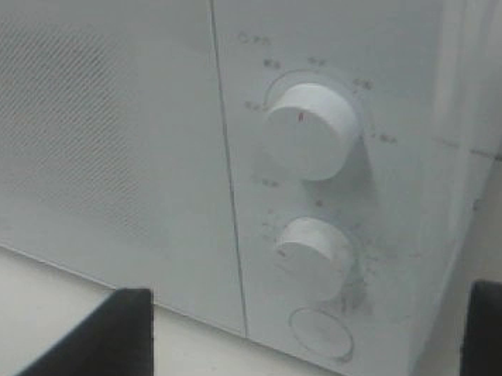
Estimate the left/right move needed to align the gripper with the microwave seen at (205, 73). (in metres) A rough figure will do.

0.04 metres to the left

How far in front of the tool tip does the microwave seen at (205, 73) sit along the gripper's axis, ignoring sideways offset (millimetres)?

about 188 millimetres

